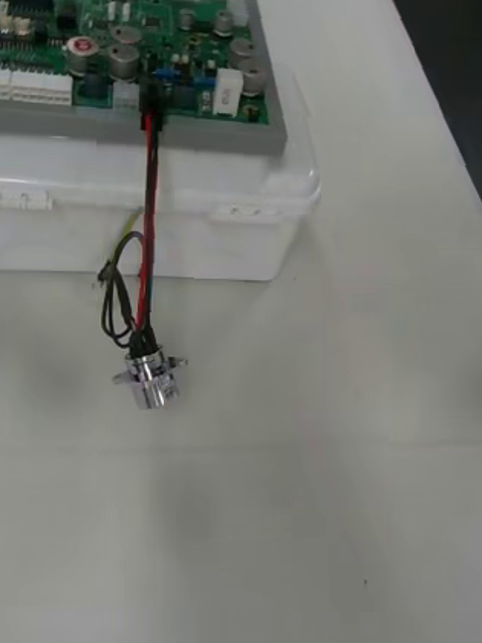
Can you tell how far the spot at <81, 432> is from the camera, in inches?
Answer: ~15.2 in
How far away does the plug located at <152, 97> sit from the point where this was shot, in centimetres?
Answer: ~33.4 cm
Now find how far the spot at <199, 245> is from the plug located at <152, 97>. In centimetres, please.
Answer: ~11.7 cm
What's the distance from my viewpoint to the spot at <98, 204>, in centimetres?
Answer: ~37.4 cm
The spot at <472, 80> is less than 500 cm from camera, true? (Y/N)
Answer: Y
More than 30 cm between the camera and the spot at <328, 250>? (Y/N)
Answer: Y
